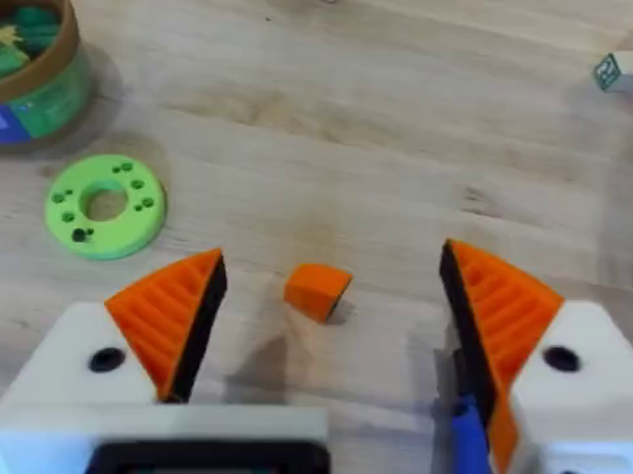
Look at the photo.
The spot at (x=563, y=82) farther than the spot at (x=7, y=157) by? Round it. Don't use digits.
ten centimetres
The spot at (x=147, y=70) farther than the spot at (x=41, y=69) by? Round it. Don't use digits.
eleven centimetres
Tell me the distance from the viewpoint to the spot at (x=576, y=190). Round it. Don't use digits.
forty-six centimetres
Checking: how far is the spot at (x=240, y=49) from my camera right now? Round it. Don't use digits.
forty-eight centimetres
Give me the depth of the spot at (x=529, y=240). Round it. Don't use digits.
forty-four centimetres
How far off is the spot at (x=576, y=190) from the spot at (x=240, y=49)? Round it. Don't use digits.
thirty-six centimetres
